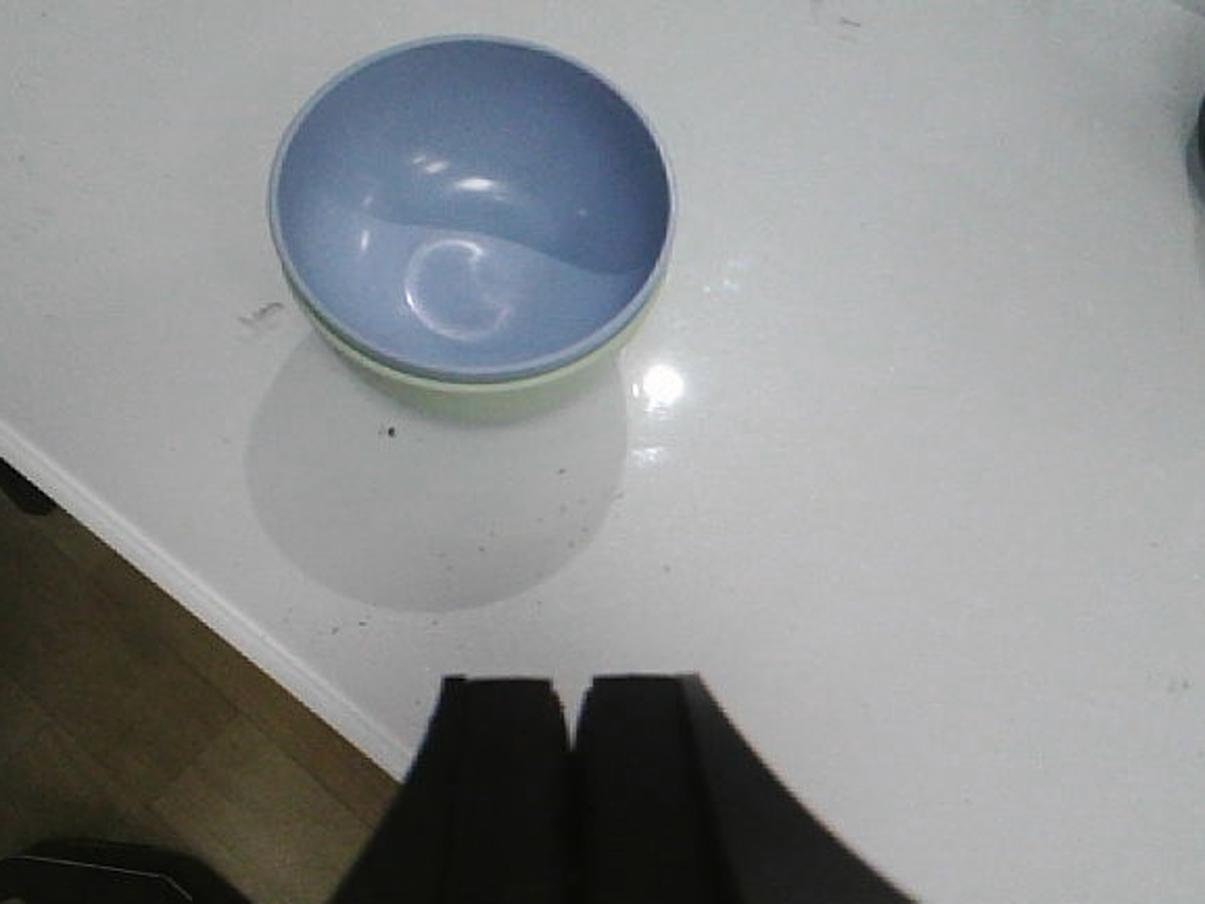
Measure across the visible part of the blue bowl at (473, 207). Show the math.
Physical size ≈ 13.2 cm
Edges: (270, 212), (671, 212)
Size in the image = 671 − 270 = 401 px
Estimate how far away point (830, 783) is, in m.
0.33
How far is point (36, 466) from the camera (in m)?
0.37
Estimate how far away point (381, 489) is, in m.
0.37
